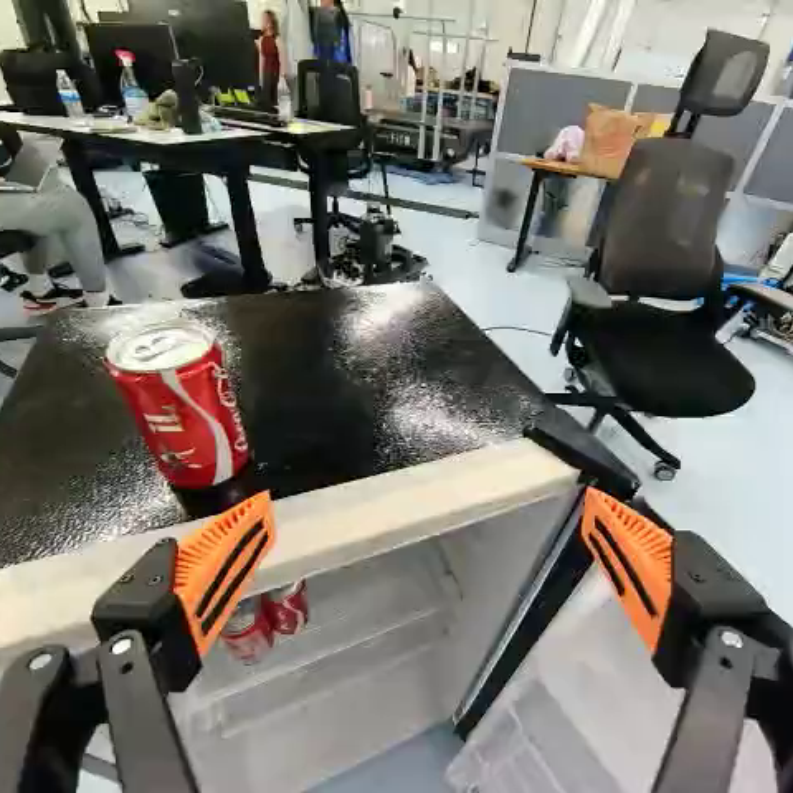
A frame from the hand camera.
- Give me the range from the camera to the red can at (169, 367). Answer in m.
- 0.215 meters
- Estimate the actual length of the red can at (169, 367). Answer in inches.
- 4.3 inches
